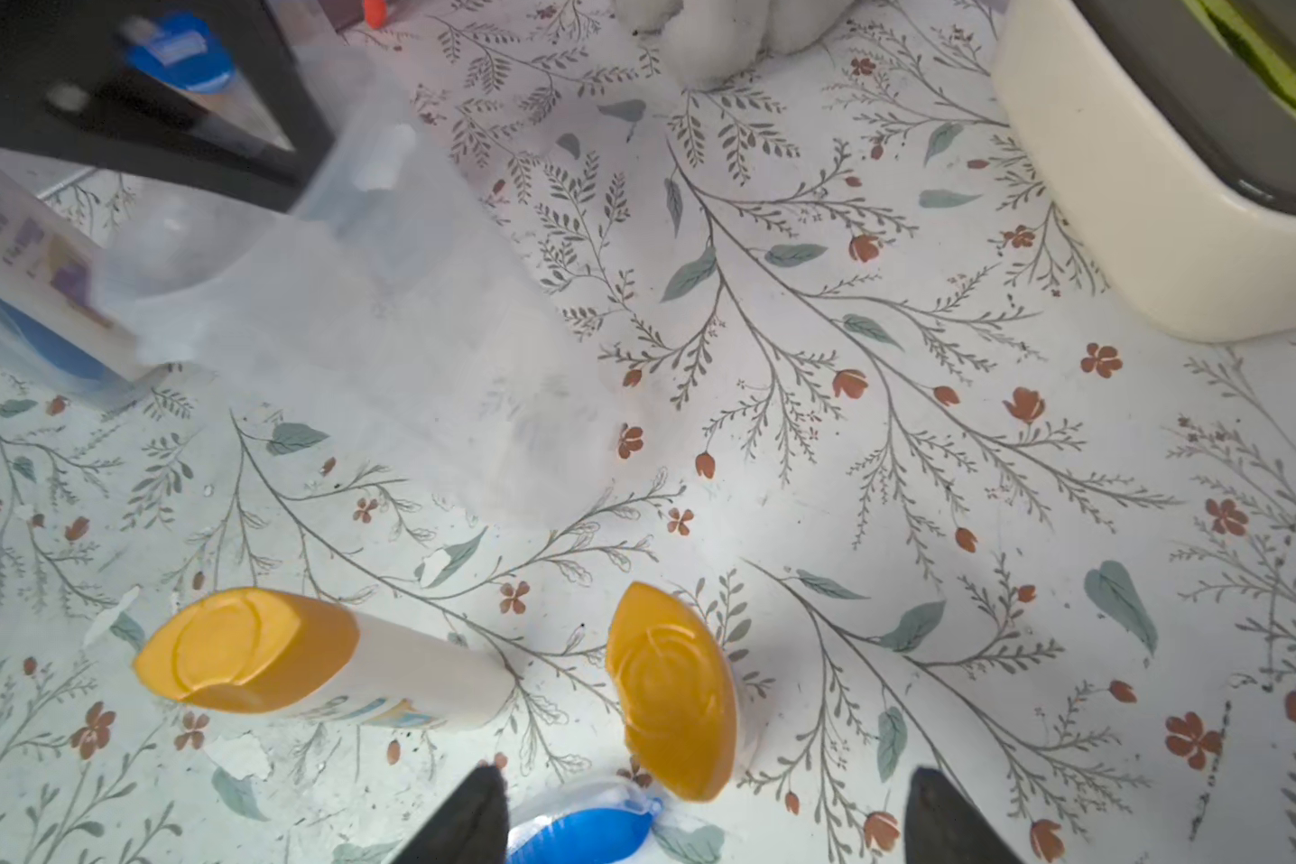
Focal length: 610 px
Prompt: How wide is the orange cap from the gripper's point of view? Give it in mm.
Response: Approximately 23 mm.

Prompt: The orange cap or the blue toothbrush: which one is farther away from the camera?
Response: The blue toothbrush is farther.

